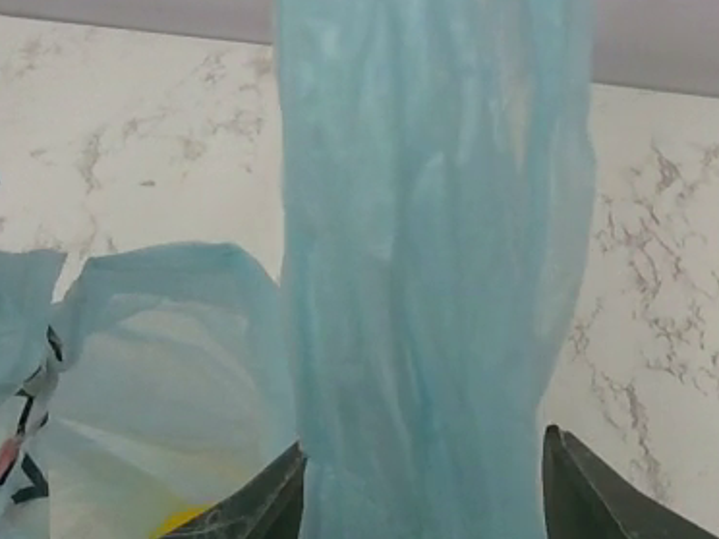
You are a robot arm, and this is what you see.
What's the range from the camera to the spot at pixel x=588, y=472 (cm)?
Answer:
11 centimetres or so.
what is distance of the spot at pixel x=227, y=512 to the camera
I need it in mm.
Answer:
That's 101 millimetres.
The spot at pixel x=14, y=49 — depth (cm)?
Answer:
Close to 74 centimetres.
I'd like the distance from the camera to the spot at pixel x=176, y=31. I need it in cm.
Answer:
73 centimetres from the camera.
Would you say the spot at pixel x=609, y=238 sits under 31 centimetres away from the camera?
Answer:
no
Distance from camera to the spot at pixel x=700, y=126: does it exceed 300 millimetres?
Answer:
yes
